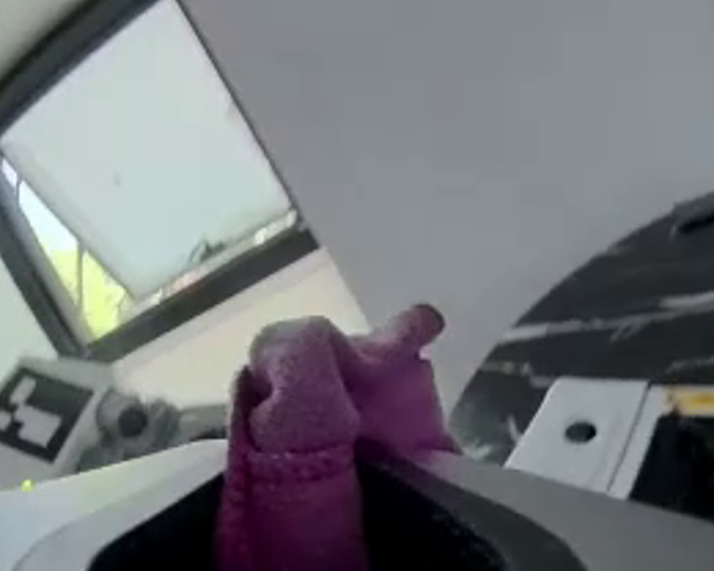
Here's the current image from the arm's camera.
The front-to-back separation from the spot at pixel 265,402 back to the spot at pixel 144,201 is 118.1cm.
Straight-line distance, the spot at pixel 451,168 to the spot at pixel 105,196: 114.7cm.
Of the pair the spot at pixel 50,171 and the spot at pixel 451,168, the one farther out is the spot at pixel 50,171.
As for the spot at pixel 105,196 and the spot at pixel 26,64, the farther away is the spot at pixel 105,196.
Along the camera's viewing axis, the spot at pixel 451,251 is 81.1cm out.
